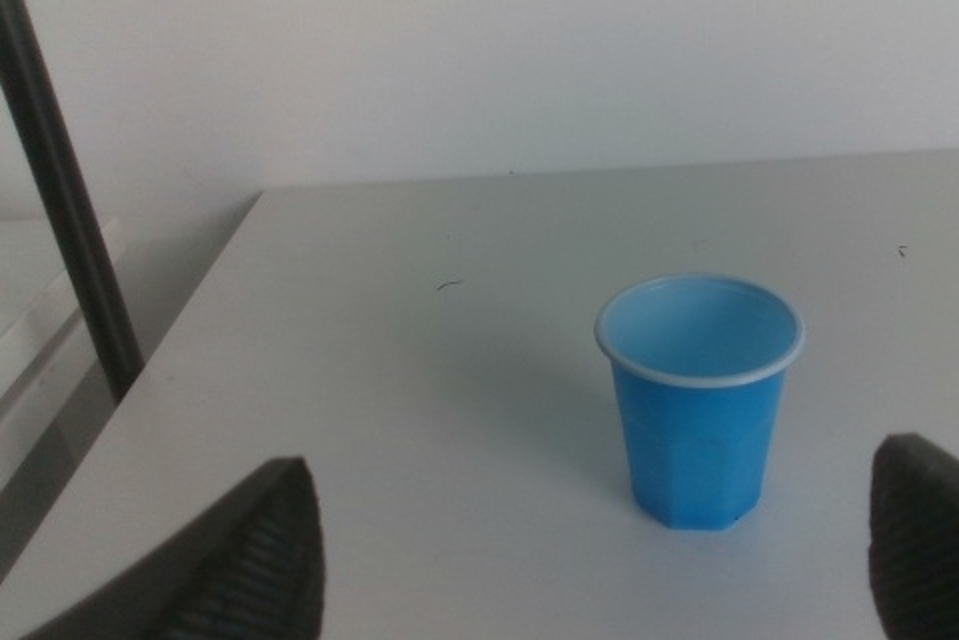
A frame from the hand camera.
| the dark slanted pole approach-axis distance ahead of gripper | 30 cm |
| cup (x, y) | [700, 411] |
